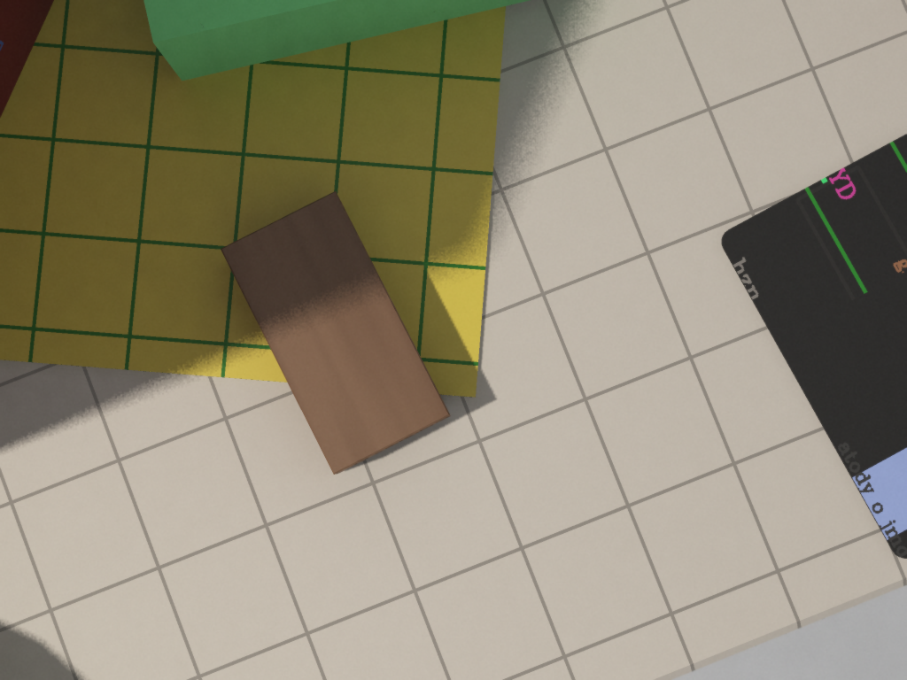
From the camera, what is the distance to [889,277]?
0.997ft

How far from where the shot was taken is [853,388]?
0.990ft

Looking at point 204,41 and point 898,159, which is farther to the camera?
point 898,159

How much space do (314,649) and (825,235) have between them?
0.498 ft

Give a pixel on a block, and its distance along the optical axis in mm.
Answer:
(335, 333), 288 mm

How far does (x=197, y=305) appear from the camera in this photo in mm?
303

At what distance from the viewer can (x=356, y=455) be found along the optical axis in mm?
286

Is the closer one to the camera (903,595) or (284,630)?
(284,630)

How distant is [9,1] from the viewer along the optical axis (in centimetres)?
28.6

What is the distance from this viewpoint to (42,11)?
0.304m

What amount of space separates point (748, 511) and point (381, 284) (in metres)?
0.099

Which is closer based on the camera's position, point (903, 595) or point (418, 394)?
point (418, 394)

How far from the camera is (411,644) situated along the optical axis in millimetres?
298

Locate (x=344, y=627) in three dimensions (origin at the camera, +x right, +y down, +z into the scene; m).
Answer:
(-0.025, 0.066, 0.298)

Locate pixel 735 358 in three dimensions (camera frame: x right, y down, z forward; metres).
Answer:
(0.065, 0.004, 0.303)

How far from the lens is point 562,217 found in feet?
1.003

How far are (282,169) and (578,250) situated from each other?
72 millimetres

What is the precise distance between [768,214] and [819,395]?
0.143 feet
